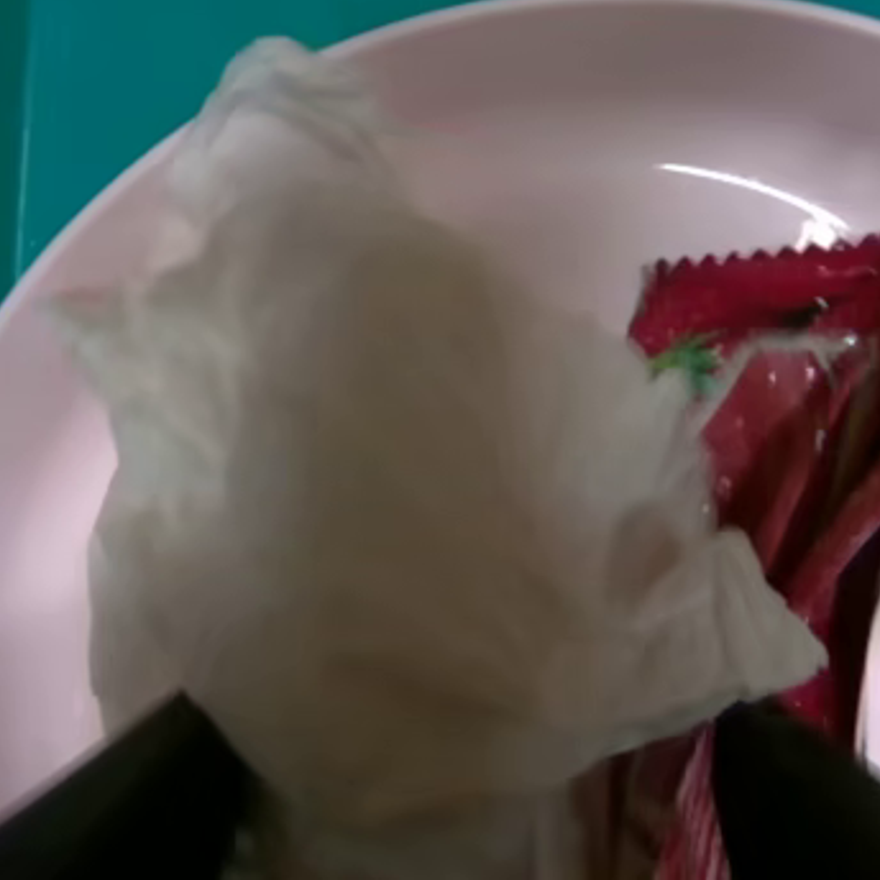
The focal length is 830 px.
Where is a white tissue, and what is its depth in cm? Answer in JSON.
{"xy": [415, 564], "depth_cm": 8.2}
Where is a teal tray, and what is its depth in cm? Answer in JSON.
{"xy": [29, 65], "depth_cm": 12.1}
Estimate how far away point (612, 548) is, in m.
0.085
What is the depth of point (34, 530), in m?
0.112
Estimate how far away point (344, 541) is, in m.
0.082
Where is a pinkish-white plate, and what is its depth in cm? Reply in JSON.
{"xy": [653, 124], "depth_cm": 10.2}
